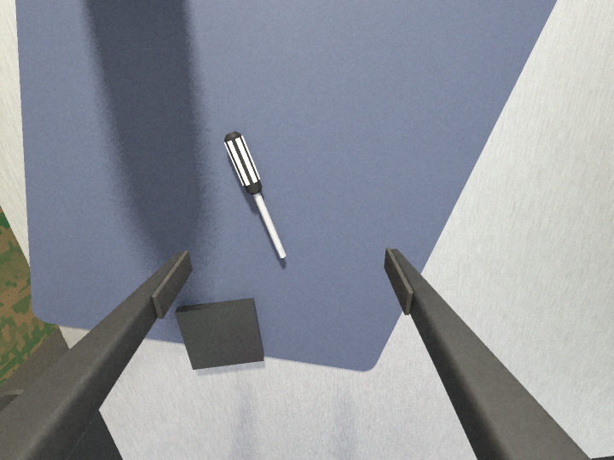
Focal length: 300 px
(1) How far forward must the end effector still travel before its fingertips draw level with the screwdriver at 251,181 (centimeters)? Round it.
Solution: 11cm
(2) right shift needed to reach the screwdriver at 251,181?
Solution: no
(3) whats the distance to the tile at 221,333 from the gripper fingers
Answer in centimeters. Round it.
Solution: 19cm
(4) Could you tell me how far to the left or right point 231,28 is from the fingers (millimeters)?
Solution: 43mm left
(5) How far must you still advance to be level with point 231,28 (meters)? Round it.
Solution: 0.12m
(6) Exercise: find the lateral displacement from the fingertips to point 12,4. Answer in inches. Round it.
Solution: 7in left
